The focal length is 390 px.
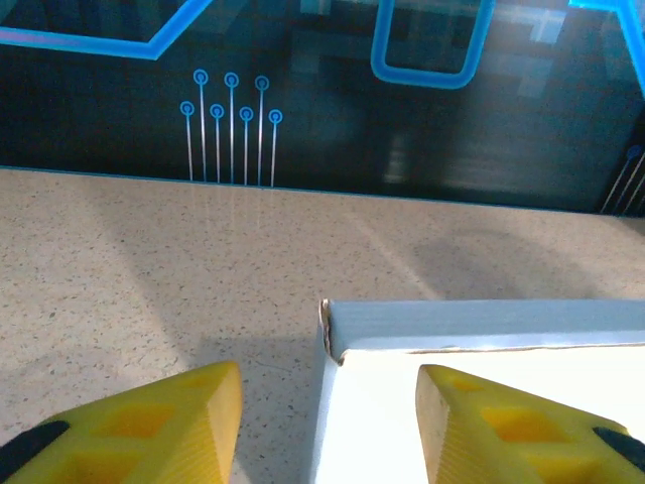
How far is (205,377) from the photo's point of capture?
81 mm

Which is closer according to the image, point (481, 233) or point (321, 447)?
point (321, 447)

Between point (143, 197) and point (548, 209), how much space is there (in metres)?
0.57

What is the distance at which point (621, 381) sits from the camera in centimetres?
16.4

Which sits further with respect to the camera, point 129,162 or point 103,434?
point 129,162

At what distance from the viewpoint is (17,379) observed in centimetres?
24.9

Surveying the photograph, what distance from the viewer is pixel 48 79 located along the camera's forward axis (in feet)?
1.53

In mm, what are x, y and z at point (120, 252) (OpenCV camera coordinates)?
(-192, 11, 370)

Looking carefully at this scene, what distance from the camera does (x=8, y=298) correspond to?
0.30 m

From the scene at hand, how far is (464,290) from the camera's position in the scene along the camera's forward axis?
0.38 meters

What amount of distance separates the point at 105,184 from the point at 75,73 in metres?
0.13

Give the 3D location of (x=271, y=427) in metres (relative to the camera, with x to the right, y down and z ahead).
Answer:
(-0.031, 0.115, 0.241)

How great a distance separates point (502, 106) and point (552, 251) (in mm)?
198

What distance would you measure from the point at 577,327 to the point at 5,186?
56.5 cm

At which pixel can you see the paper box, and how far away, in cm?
[474,328], 14.3 cm

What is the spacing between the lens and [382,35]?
1.506 feet

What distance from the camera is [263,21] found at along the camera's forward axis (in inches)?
17.54

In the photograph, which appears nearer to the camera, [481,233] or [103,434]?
[103,434]
